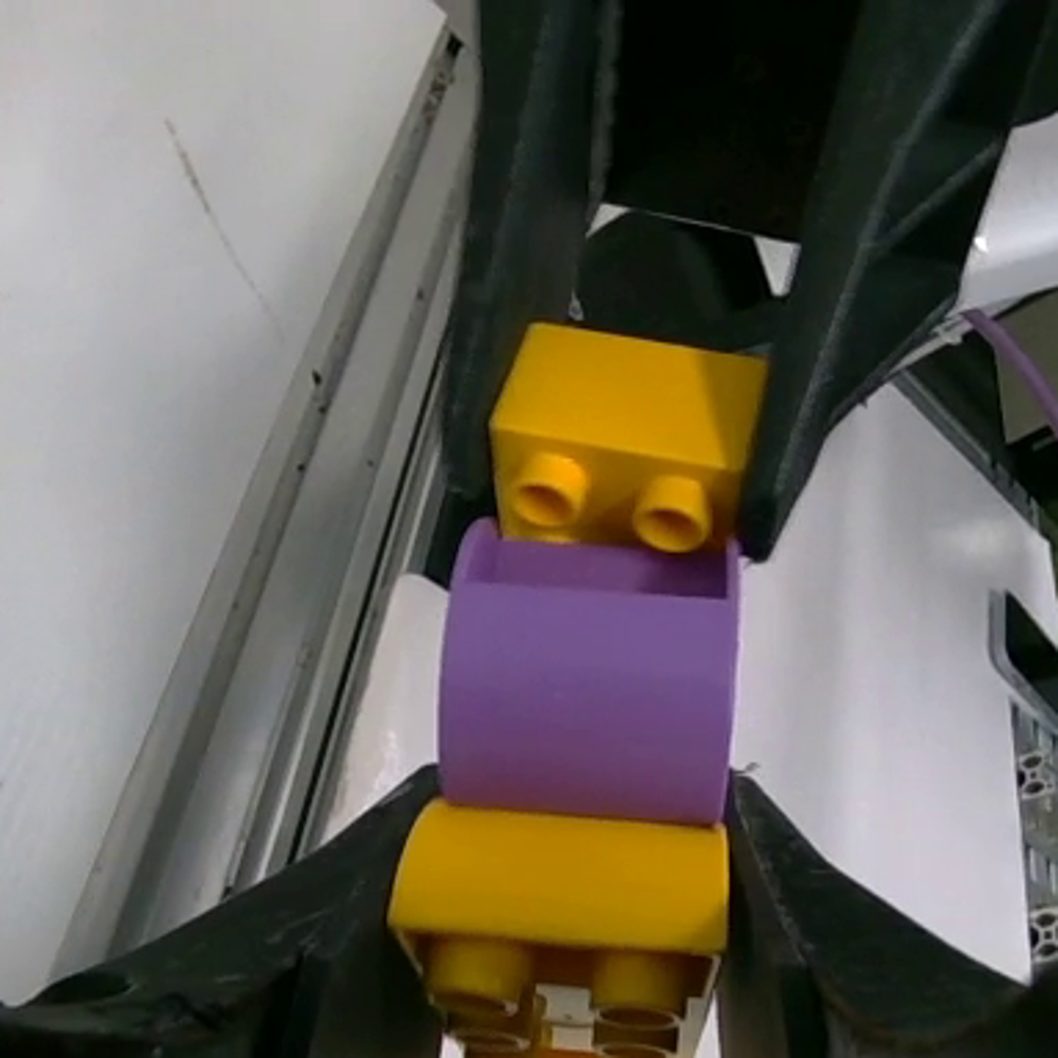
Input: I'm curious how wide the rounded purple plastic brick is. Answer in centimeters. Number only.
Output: 3.1
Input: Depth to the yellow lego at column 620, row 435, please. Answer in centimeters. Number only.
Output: 12.9
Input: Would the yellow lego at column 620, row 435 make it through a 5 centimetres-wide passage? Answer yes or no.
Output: Yes.
